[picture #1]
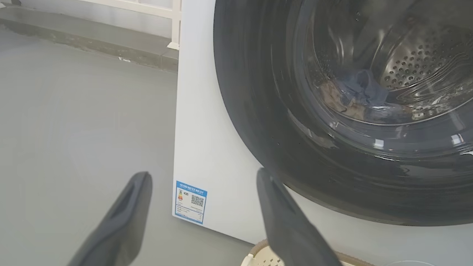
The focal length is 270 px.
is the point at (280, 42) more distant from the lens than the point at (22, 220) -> no
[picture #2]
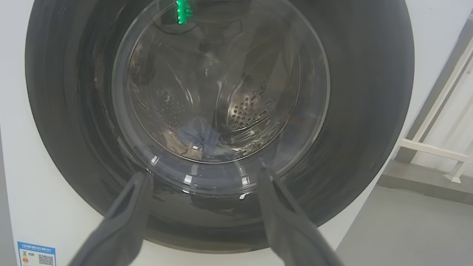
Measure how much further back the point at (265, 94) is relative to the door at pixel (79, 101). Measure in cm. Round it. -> 6 cm
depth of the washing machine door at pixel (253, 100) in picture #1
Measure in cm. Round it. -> 37 cm
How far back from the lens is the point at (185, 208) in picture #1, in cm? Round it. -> 56 cm
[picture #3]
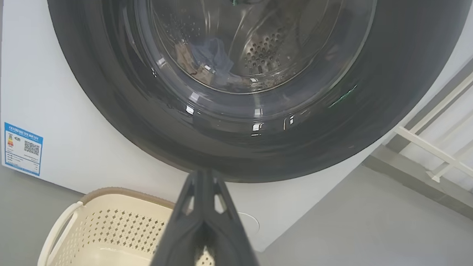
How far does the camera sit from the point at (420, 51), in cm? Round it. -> 34 cm
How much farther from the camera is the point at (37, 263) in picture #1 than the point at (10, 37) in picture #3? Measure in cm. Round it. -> 12 cm
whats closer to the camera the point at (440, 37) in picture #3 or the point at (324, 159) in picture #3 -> the point at (440, 37) in picture #3
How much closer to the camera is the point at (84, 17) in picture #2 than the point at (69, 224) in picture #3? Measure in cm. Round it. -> 7 cm
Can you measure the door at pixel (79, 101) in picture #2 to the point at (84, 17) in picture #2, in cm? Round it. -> 10 cm
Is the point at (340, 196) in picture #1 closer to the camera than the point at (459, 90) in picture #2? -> yes
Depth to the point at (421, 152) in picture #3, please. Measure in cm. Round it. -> 167 cm
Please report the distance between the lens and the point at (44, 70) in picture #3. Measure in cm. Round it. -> 37 cm
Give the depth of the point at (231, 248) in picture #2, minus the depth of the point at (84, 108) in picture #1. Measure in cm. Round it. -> -46 cm
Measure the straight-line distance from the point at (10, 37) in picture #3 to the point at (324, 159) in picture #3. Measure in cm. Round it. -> 48 cm
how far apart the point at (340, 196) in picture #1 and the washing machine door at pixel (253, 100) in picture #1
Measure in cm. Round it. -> 19 cm
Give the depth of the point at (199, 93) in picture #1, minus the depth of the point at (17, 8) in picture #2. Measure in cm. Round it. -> 12 cm
